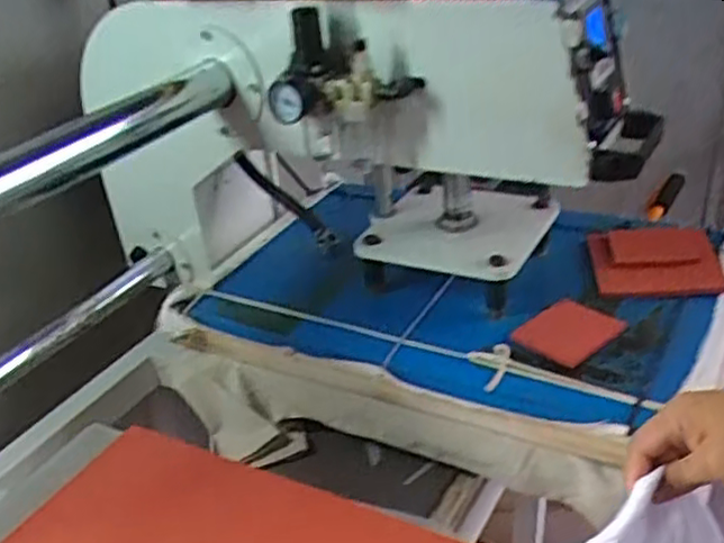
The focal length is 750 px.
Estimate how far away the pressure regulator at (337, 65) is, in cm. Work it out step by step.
Opposite edges: (269, 87), (425, 87)
Actual span ≈ 15.2 cm
Apparent span = 425 - 269 = 156 px
Depth = focal length × actual span / apparent span = 750 × 15.2 / 156 = 73.1 cm
